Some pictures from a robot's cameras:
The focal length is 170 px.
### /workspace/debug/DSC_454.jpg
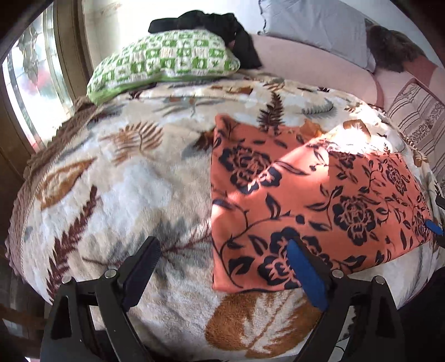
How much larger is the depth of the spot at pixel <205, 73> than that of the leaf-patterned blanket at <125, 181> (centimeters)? 21.8 cm
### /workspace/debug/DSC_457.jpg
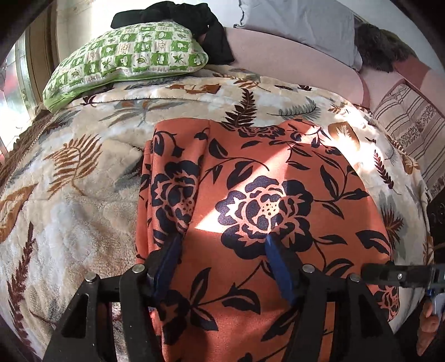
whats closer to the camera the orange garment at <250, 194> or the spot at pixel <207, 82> the orange garment at <250, 194>
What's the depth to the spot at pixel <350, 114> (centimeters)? 43.2 cm
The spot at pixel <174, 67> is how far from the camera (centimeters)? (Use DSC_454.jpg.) 38.5 cm
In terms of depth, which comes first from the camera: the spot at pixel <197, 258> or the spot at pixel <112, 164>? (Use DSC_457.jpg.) the spot at pixel <197, 258>
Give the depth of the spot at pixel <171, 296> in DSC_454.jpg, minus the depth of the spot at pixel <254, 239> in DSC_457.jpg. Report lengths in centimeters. 2.4 cm
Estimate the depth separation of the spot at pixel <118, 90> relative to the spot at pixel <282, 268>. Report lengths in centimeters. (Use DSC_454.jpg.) 24.7 cm
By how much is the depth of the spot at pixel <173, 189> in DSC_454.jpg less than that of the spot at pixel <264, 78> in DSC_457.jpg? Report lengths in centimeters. 25.2 cm
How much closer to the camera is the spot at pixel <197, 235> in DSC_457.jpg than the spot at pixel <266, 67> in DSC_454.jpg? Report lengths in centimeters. 37.9 cm
